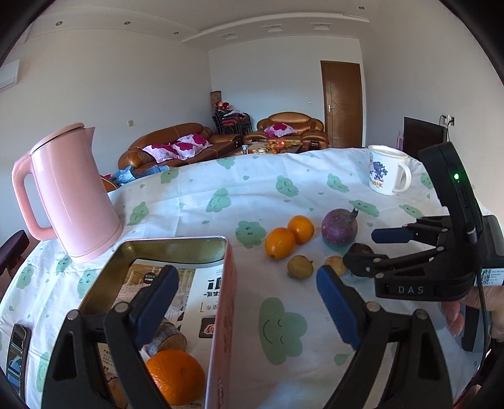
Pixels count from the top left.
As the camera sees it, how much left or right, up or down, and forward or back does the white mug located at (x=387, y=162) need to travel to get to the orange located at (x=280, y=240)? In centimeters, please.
25.3 centimeters left, 14.0 centimeters down, 8.9 centimeters back
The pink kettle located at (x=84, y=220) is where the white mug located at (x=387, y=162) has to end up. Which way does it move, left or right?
left
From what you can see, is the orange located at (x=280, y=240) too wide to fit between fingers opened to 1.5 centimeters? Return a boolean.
true
